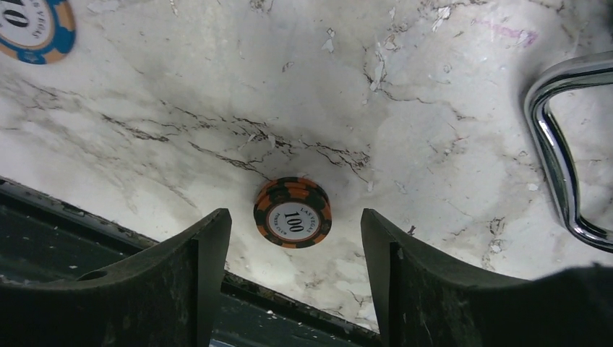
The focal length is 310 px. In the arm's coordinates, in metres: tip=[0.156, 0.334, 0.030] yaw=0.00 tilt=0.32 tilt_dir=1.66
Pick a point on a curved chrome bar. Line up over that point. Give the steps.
Curved chrome bar: at (586, 71)
Going straight down, the gripper lands at: (298, 202)
Error right in the picture: about 0.100 m
Error up in the picture: about 0.068 m
Picture right, in the arm's axes = (cos(yaw), sin(yaw)) = (cos(0.00), sin(0.00)) = (1.000, 0.000)
Picture up, in the arm's axes = (-sin(yaw), cos(yaw)) = (0.000, 1.000)
Move = error right * picture right + error up * picture up = 0.100 * (1.000, 0.000) + 0.068 * (0.000, 1.000) = (0.100, 0.068) m
Goal = tip + move = (0.156, 0.334) + (0.100, 0.068) = (0.256, 0.402) m
Length of the move = sqrt(0.100^2 + 0.068^2) = 0.121 m
Lined up already (within 0.02 m)? 0.121 >= 0.02, so no
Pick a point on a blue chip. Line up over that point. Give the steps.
Blue chip: at (37, 21)
Going straight down, the gripper lands at: (298, 202)
Error right in the picture: about -0.099 m
Error up in the picture: about 0.083 m
Picture right, in the arm's axes = (cos(yaw), sin(yaw)) = (cos(0.00), sin(0.00)) = (1.000, 0.000)
Picture up, in the arm's axes = (-sin(yaw), cos(yaw)) = (0.000, 1.000)
Move = error right * picture right + error up * picture up = -0.099 * (1.000, 0.000) + 0.083 * (0.000, 1.000) = (-0.099, 0.083) m
Goal = tip + move = (0.156, 0.334) + (-0.099, 0.083) = (0.057, 0.417) m
Length of the move = sqrt((-0.099)^2 + 0.083^2) = 0.129 m
Lined up already (within 0.02 m)? 0.129 >= 0.02, so no
